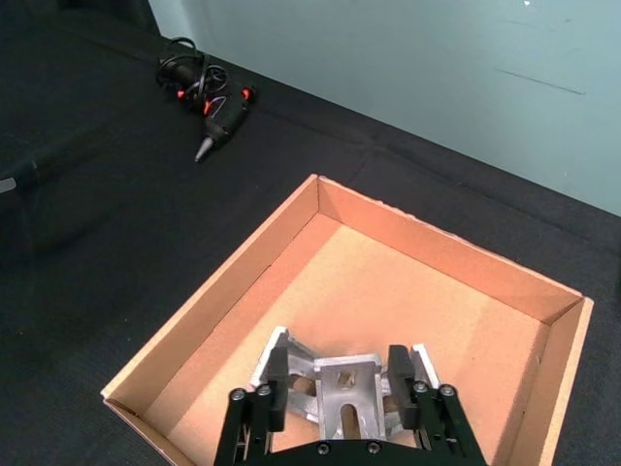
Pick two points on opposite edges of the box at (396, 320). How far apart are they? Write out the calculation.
Real size ≈ 24.1 cm
Edge pixels: (170, 320), (588, 321)
Apparent size = √((588 − 170)² + (321 − 320)²) = 418 px
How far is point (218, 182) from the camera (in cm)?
35.0
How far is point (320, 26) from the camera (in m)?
0.686
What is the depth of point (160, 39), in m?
0.523
